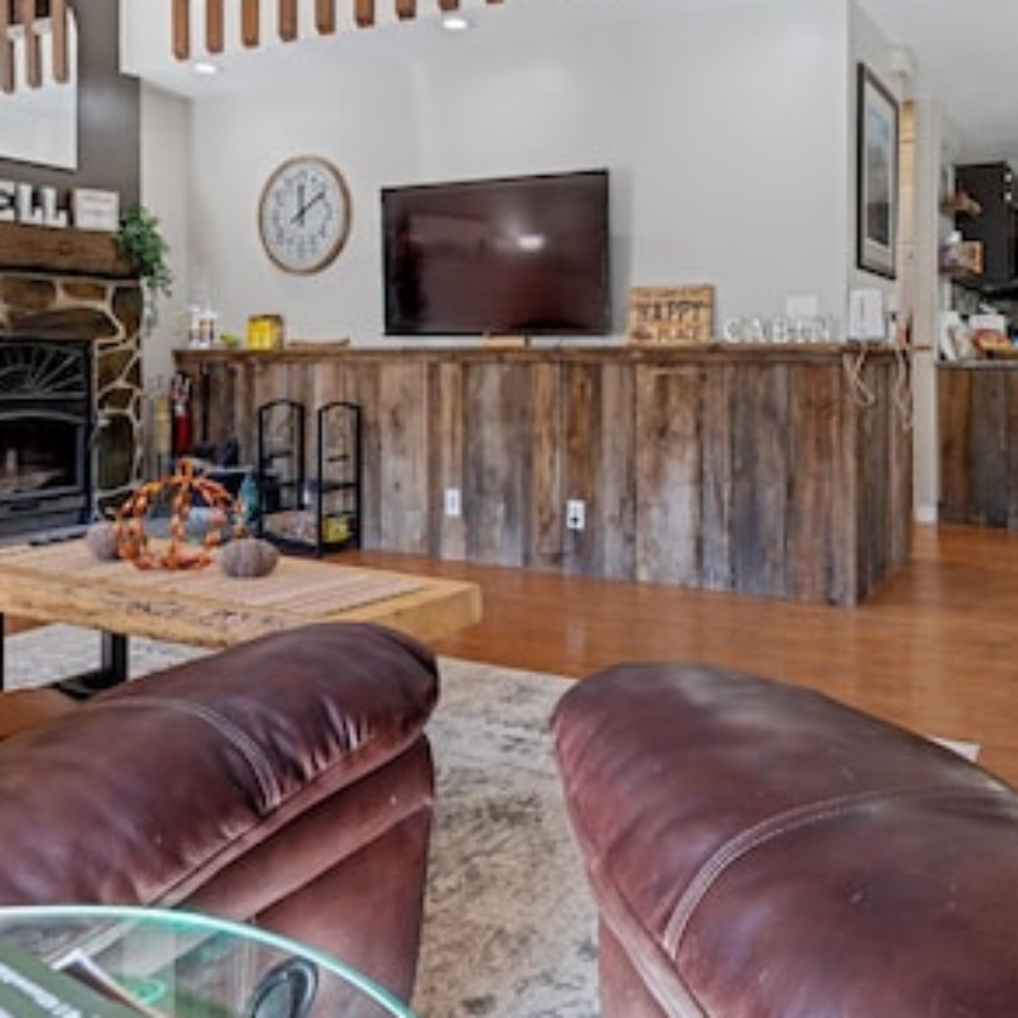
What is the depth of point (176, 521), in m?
2.553
